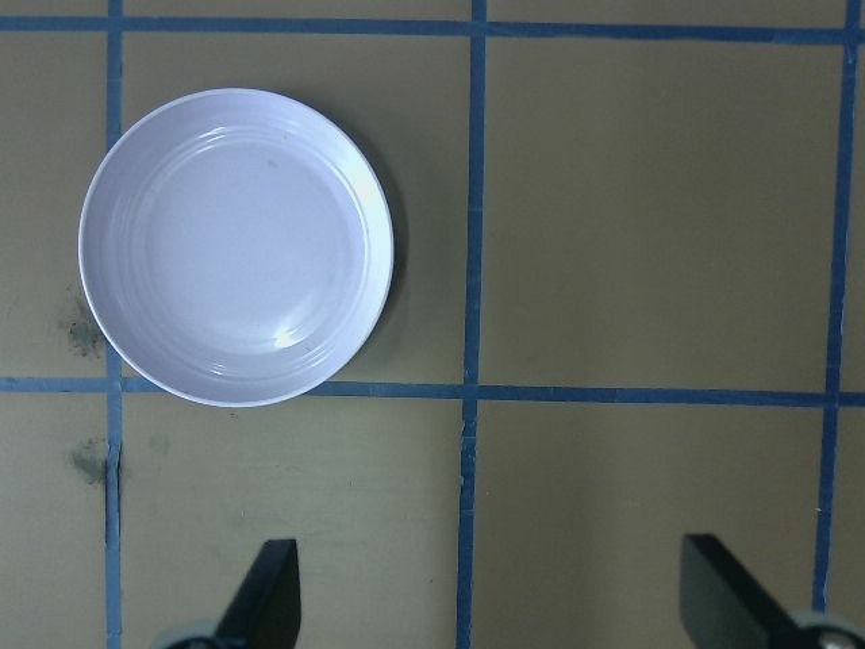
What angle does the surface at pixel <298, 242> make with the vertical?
~89°.
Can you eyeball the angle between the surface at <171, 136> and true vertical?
~50°.
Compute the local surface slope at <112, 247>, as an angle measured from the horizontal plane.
~34°.
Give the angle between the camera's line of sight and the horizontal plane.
~87°.
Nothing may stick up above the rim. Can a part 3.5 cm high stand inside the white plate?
No.
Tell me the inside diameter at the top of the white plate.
~18.7 cm.
